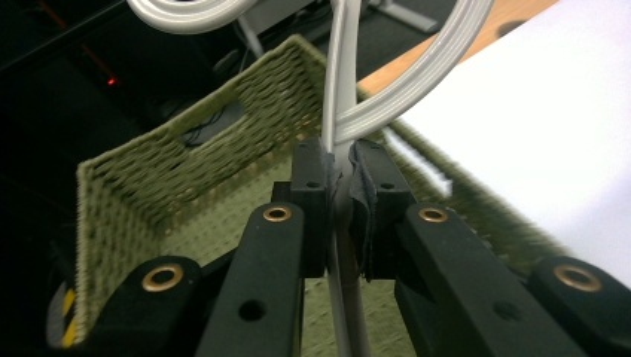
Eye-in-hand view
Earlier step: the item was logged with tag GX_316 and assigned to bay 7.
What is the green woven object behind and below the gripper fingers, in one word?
Basket

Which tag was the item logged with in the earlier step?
GX_316

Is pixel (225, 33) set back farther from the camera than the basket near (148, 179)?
yes

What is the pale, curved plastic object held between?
The two gripper jaws

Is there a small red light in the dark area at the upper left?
Yes, there is

